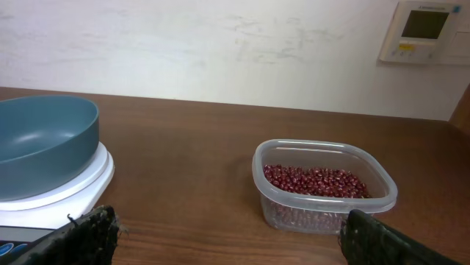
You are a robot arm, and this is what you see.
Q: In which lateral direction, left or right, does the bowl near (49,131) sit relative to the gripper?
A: left
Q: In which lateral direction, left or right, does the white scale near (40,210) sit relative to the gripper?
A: left
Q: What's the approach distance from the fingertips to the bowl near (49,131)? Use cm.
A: 24.6
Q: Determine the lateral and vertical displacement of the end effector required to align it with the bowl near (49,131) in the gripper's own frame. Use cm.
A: left by 27.4, down by 7.4
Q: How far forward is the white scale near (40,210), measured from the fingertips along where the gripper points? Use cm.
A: 13.2
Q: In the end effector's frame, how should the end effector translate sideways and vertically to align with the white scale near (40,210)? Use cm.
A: left by 21.9, down by 12.1
